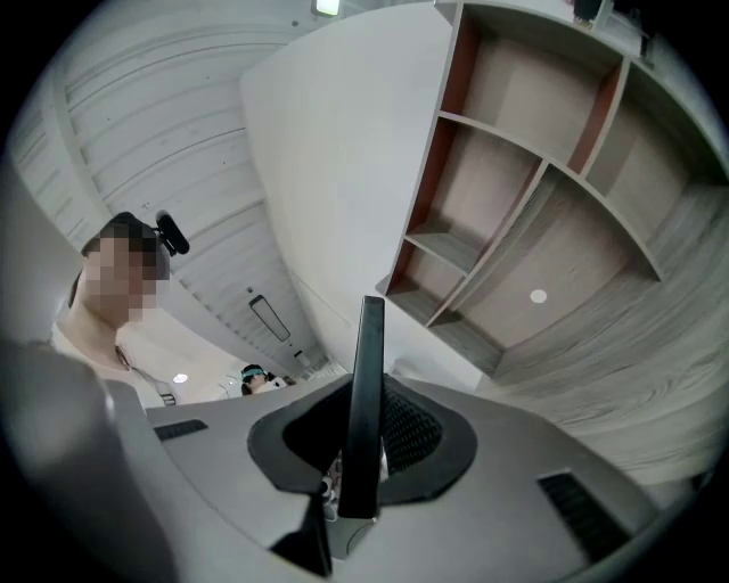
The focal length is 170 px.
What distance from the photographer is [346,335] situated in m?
1.968

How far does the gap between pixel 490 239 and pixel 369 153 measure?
489 mm

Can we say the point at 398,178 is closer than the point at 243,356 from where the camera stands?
Yes

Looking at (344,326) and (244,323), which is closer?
(344,326)

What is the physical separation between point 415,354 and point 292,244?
1418mm

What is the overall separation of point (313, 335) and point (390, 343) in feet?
9.338

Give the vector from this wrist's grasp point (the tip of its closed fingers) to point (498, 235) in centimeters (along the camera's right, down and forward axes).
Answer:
(28.7, -16.9, 20.0)

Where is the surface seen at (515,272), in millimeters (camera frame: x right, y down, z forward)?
(435, -49, 412)

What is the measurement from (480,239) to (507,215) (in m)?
0.123

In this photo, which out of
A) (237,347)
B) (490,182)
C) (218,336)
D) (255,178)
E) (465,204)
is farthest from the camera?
(237,347)

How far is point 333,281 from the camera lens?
1358 mm

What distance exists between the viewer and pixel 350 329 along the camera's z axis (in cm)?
177.9

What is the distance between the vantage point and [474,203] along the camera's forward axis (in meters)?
0.398

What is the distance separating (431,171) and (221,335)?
261.1cm

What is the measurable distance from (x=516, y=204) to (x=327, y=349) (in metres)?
3.918

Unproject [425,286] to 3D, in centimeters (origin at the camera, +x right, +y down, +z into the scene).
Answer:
(24.9, -1.3, 71.1)

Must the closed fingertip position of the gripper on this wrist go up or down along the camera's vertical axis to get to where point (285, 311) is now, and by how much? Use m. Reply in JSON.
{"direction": "down", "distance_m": 0.305}

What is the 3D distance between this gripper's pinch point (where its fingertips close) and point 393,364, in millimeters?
1590

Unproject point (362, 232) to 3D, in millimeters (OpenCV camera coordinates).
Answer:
(-19, -269, 794)

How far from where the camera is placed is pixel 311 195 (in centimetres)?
88.4

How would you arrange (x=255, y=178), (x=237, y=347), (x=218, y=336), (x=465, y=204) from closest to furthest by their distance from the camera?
(x=465, y=204)
(x=255, y=178)
(x=218, y=336)
(x=237, y=347)

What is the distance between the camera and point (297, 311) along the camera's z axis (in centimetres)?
285.8

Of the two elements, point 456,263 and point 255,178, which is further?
point 255,178

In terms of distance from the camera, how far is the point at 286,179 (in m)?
0.955

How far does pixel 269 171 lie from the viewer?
3.411ft

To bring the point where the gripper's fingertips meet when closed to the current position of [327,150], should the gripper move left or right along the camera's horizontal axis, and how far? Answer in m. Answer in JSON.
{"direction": "left", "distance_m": 0.163}

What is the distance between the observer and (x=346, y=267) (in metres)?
1.080
